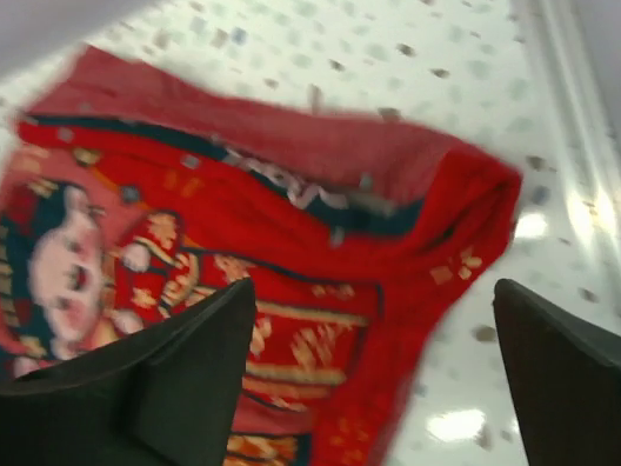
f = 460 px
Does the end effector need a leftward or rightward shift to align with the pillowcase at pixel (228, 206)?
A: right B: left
B
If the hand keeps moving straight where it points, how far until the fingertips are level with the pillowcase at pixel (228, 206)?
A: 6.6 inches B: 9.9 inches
A
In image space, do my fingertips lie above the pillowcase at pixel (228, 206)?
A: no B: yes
A
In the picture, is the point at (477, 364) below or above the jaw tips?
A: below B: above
A
